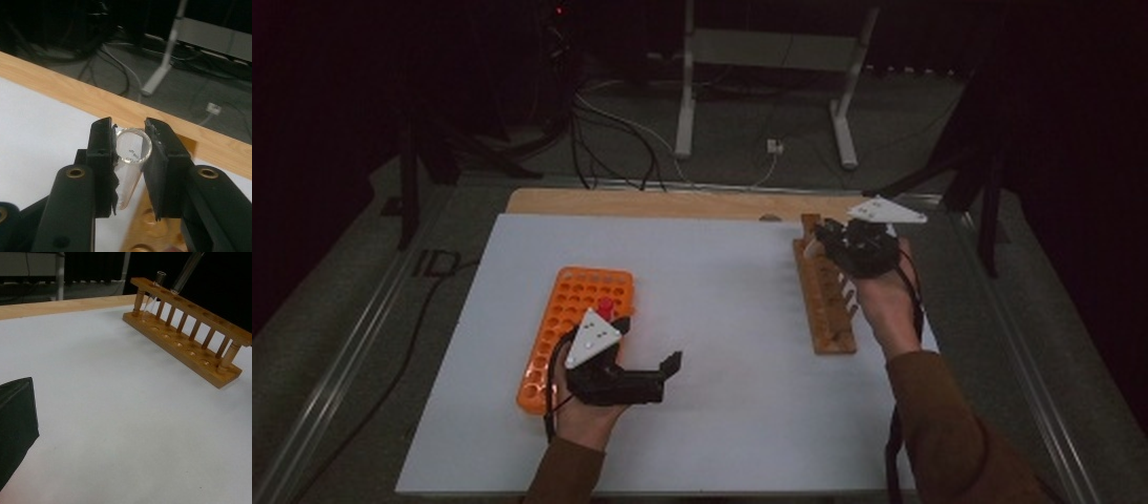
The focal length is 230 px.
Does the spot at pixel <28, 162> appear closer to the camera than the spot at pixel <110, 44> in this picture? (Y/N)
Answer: Y
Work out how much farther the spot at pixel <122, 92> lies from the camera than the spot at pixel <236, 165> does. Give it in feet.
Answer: 4 ft
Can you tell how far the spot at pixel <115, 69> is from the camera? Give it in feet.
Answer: 5 ft
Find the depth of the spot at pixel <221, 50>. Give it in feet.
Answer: 5 ft
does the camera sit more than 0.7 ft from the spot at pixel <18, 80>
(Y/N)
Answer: Y
